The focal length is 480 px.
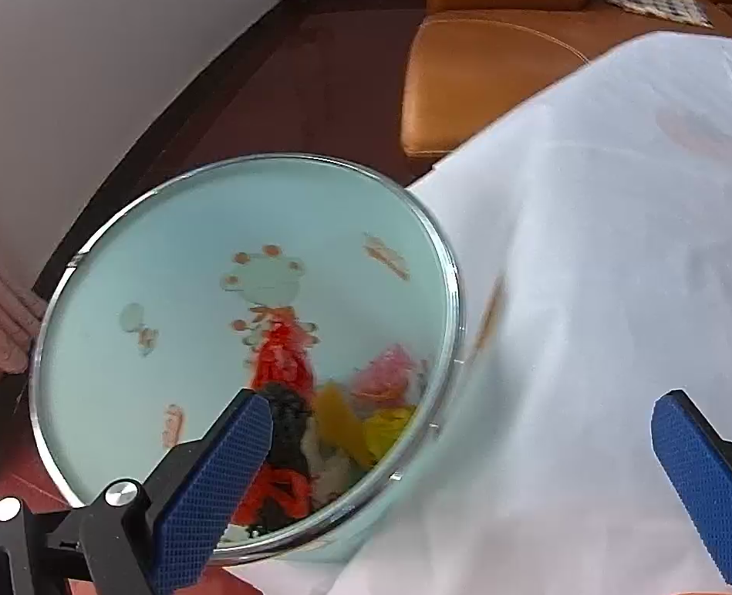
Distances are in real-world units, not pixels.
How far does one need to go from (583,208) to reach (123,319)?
0.269 m

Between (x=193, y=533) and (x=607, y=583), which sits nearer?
(x=193, y=533)

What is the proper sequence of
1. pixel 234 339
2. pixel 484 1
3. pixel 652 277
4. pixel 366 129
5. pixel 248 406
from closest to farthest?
pixel 248 406
pixel 652 277
pixel 234 339
pixel 484 1
pixel 366 129

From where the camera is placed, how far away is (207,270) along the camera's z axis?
316 millimetres

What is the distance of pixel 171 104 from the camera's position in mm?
1467

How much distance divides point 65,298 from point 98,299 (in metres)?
0.026

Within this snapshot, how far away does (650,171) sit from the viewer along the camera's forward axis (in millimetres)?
205

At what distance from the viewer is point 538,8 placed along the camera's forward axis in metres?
0.954

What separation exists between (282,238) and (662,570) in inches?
11.02

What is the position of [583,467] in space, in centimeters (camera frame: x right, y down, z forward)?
(6.8, 5.7, 13.7)

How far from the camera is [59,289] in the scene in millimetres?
228

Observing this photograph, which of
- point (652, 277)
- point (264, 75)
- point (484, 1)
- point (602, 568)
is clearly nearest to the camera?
point (602, 568)

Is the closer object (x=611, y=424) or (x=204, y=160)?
(x=611, y=424)

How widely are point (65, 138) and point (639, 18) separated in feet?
5.029

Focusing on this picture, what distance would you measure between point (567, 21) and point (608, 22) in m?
0.114

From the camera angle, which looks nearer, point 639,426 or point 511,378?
point 639,426

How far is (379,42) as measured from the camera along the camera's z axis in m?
1.856

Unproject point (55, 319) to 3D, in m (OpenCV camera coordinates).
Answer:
(-0.171, 0.015, 0.219)

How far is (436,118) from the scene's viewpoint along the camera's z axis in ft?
2.558

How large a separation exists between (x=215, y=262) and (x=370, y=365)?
0.129 meters

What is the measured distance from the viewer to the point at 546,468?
0.476 feet

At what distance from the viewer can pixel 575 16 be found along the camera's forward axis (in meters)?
0.906

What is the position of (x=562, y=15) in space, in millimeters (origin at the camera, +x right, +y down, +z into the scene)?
(443, -676, 918)
